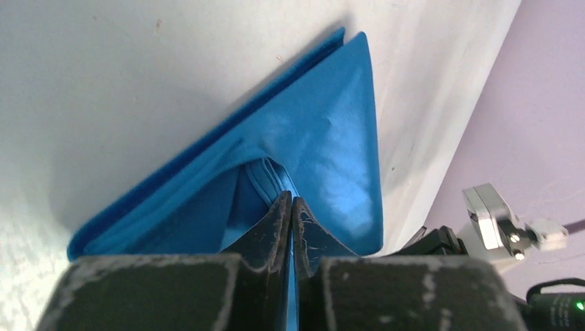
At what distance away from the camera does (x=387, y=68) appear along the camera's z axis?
229mm

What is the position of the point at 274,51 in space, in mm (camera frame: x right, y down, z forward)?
(-9, -53, 136)

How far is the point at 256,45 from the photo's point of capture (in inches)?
5.01

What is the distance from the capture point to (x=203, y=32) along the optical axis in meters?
0.11

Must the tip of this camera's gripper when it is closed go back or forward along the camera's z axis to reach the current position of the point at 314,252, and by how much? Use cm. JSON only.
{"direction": "back", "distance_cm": 7.2}

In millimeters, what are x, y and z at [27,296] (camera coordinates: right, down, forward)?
(-89, 43, 99)

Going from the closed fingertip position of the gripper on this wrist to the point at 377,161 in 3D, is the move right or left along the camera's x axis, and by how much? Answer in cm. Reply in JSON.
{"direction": "right", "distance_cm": 6.8}

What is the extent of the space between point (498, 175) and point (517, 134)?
93 millimetres

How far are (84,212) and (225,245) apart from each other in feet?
0.23

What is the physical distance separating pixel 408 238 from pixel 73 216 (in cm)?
63.3

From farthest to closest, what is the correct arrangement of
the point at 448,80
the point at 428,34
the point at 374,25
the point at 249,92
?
the point at 448,80
the point at 428,34
the point at 374,25
the point at 249,92

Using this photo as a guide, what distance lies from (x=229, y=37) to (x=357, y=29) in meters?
0.09

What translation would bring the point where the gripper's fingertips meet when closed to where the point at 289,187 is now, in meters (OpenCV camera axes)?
(-0.001, -0.006, 0.028)

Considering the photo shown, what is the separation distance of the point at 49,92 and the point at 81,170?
2.6cm

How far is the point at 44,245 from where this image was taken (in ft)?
0.32

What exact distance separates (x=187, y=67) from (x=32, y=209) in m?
0.07

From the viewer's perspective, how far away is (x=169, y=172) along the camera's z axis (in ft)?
0.39

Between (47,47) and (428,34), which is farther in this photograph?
(428,34)

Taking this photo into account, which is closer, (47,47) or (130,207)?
(47,47)

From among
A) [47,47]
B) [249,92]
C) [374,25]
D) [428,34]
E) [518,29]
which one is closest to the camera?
[47,47]

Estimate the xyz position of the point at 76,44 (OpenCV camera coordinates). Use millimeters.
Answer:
(-60, -34, 81)

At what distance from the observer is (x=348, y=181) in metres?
0.23

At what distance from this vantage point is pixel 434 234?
28.0 cm

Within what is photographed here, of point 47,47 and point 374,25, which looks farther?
point 374,25

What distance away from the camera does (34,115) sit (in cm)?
8.1

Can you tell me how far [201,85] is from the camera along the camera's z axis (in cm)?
11.5

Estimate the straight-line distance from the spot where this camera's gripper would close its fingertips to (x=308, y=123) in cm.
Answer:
4.7
